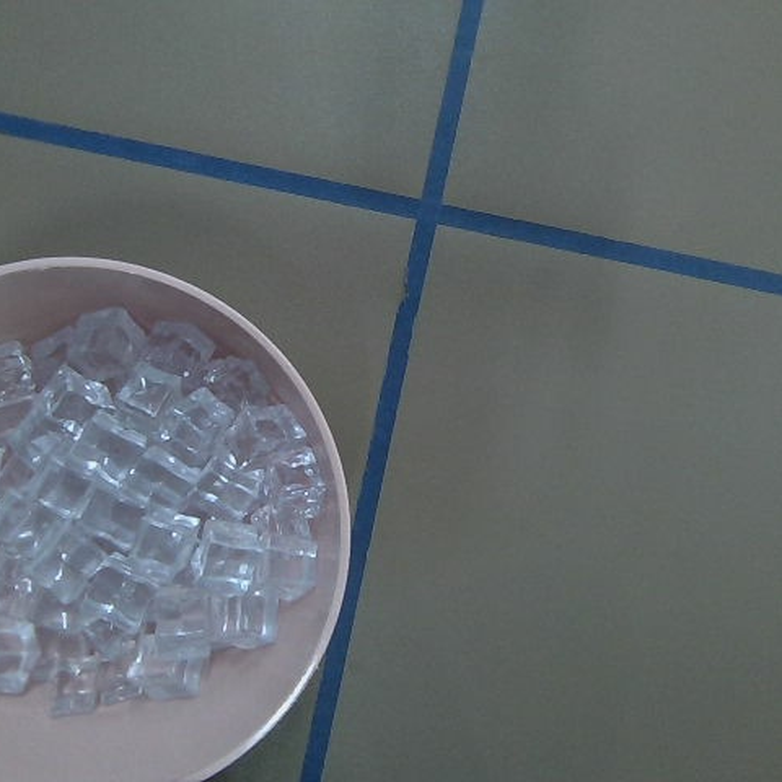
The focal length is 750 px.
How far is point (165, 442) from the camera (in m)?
0.31
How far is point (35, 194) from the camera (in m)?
0.37
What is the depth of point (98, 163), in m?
0.37
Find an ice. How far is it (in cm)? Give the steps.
Position in the image: (7, 644)
Opposite edges: (5, 618), (5, 693)
Size in the image = 693 - 618 = 75 px
Actual size ~ 3.1 cm
Depth = focal length * actual size / size in the image = 750 * 3.1 / 75 = 31.0 cm
